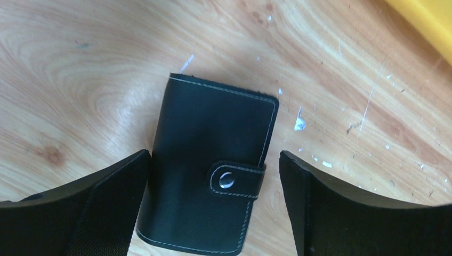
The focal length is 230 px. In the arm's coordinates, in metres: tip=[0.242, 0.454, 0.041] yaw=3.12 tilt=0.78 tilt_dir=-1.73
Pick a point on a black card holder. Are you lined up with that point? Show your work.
Black card holder: at (216, 122)
Where the gripper would land if it went straight down: (214, 156)
Gap right in the picture ≈ 0.000 m
Gap up in the picture ≈ 0.023 m
Picture right, in the arm's axes = (cos(yaw), sin(yaw)) = (cos(3.12), sin(3.12)) = (-1.000, 0.022)
Picture up, in the arm's axes = (-sin(yaw), cos(yaw)) = (-0.022, -1.000)
Move = gap right × picture right + gap up × picture up = 0.000 × (-1.000, 0.022) + 0.023 × (-0.022, -1.000) = (-0.001, -0.023) m
New position = tip + move = (0.242, 0.454) + (-0.001, -0.023) = (0.241, 0.431) m
Distance to move = √((-0.001)² + (-0.023)²) = 0.023 m
Lined up (within 0.02 m)? 0.023 ≥ 0.02, so no
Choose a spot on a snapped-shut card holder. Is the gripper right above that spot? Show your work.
Snapped-shut card holder: at (213, 138)
Where the gripper would land if it went straight down: (214, 156)
Gap right in the picture ≈ -0.002 m
Gap up in the picture ≈ 0.014 m
Picture right, in the arm's axes = (cos(yaw), sin(yaw)) = (cos(3.12), sin(3.12)) = (-1.000, 0.022)
Picture up, in the arm's axes = (-sin(yaw), cos(yaw)) = (-0.022, -1.000)
Move = gap right × picture right + gap up × picture up = -0.002 × (-1.000, 0.022) + 0.014 × (-0.022, -1.000) = (0.002, -0.014) m
New position = tip + move = (0.242, 0.454) + (0.002, -0.014) = (0.244, 0.440) m
Distance to move = √(0.002² + (-0.014)²) = 0.014 m
Lined up (within 0.02 m)? 0.014 < 0.02, so yes
